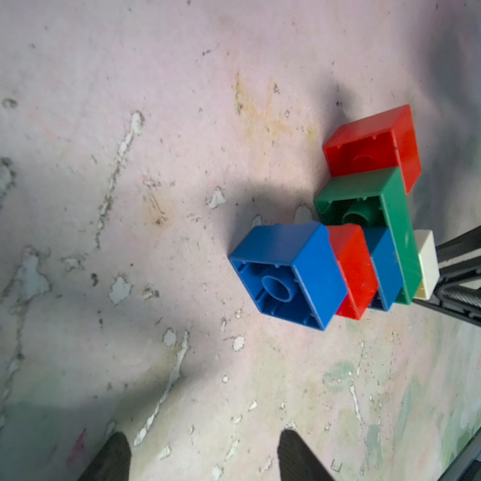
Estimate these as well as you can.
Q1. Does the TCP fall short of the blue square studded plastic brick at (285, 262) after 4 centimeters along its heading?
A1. no

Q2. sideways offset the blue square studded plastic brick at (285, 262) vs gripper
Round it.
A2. right 3 centimeters

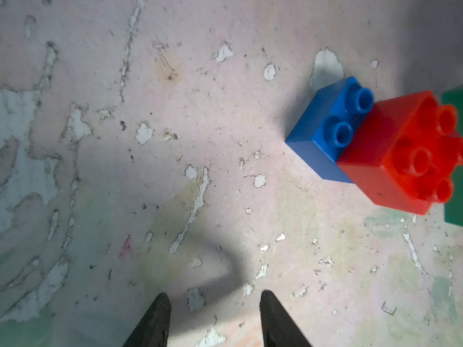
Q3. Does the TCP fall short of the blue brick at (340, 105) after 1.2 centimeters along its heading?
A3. yes

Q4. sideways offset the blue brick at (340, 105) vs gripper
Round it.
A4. right 5 centimeters

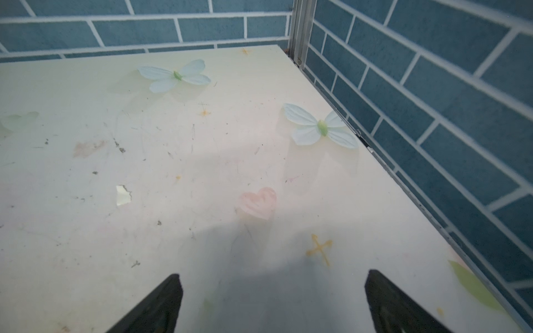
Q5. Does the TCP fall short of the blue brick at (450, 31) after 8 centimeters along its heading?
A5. yes

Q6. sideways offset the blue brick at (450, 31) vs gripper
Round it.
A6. right 19 centimeters

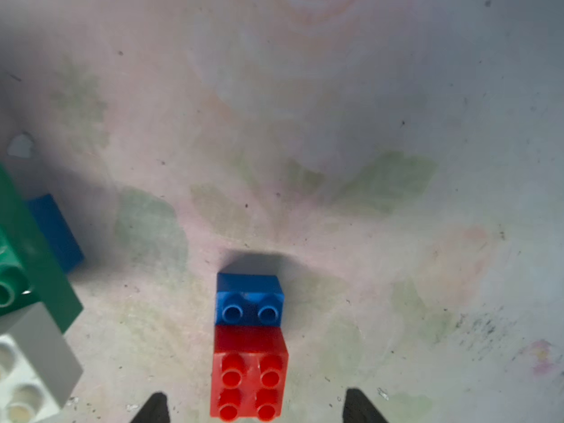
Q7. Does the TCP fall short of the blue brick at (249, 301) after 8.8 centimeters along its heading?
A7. no

